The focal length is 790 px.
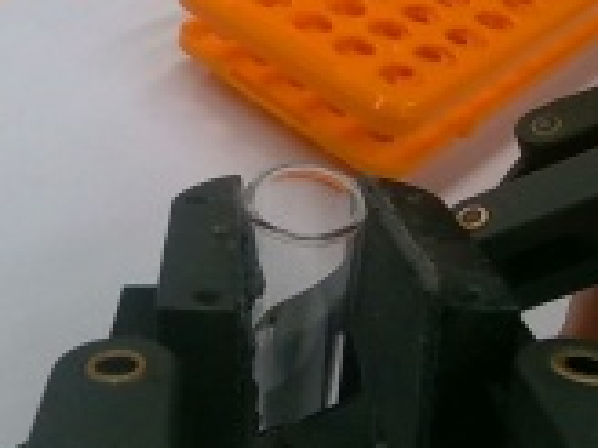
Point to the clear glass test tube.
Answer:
(304, 274)

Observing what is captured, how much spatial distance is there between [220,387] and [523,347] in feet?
0.098

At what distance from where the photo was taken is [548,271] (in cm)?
12.9

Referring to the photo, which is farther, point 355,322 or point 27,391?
point 27,391

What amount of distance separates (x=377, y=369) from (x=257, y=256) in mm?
20

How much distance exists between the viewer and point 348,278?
0.337 feet

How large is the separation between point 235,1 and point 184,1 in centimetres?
2.5

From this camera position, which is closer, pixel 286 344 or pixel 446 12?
pixel 286 344

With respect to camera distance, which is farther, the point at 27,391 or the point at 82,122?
the point at 82,122

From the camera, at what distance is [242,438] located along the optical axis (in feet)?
0.274

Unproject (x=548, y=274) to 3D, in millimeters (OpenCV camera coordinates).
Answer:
(39, 8, 129)

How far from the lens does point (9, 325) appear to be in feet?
0.813

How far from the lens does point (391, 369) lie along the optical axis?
0.089m

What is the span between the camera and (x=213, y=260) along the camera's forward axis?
88mm

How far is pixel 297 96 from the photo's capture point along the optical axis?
0.329m

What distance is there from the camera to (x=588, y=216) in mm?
123

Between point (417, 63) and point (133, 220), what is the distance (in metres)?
0.123

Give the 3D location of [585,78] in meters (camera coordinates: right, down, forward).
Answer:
(0.140, -0.072, 0.408)
